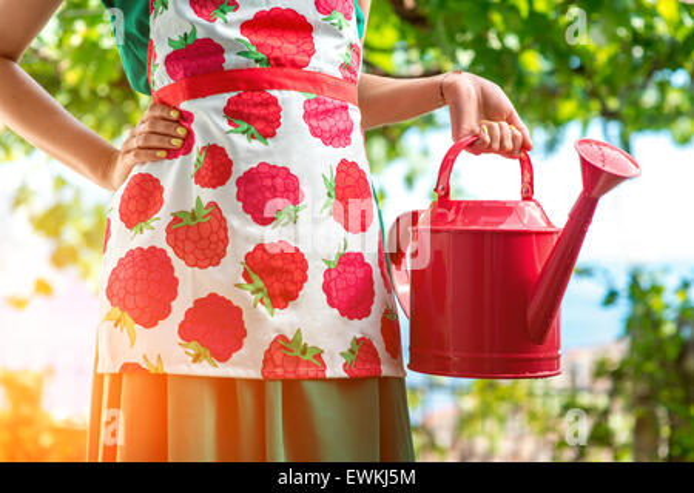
How far back from the lens is the red ribbon belt? -> The red ribbon belt sits about 1.40 m away.
How far back from the lens is point (171, 402)? -> Point (171, 402) sits about 1.37 m away.
How far back from the lens is the watering can spout? -> The watering can spout sits about 1.38 m away.
How far back from the lens is the red watering can? -> The red watering can sits about 1.40 m away.
How far back from the lens is the watering can handle at pixel (401, 256)? -> The watering can handle at pixel (401, 256) sits about 1.50 m away.
How far back from the lens is point (307, 0)? -> Point (307, 0) sits about 1.44 m away.
